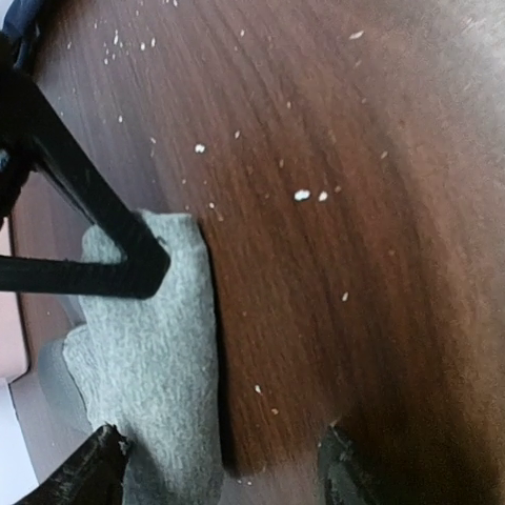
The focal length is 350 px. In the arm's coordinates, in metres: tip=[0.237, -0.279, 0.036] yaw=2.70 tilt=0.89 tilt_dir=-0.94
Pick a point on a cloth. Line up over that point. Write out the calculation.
Cloth: at (141, 360)
Spot straight below the gripper: (275, 419)
Offset right in the image ~ -0.030 m
Offset up in the image ~ 0.021 m
Image right, in the arm's axes = (cos(yaw), sin(yaw)) = (cos(2.70), sin(2.70)) = (-0.904, 0.427)
Image up, in the arm's axes = (-sin(yaw), cos(yaw)) = (-0.427, -0.904)
Move = offset right * image right + offset up * image up = -0.030 * (-0.904, 0.427) + 0.021 * (-0.427, -0.904) = (0.018, -0.032) m
Goal = tip + move = (0.237, -0.279) + (0.018, -0.032) = (0.255, -0.311) m
Length of the move = sqrt(0.018**2 + (-0.032)**2) = 0.037 m
Lined up before moving (within 0.02 m)? 0.037 >= 0.02, so no
